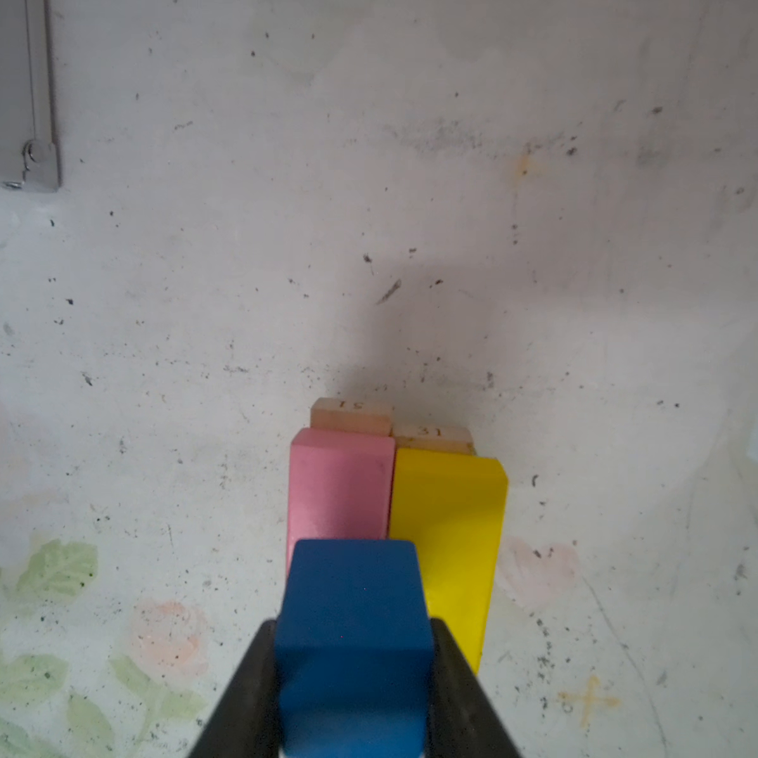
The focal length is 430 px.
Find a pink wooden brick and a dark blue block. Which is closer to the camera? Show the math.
Pink wooden brick: pixel (341, 466), depth: about 11.3 cm
Dark blue block: pixel (353, 629), depth: about 8.1 cm
Depths: 8.1 < 11.3
Closer: dark blue block
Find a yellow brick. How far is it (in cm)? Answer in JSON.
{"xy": [450, 490], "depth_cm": 11.2}
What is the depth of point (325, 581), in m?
0.092
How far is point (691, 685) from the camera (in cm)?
18.3
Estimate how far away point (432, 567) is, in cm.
11.7
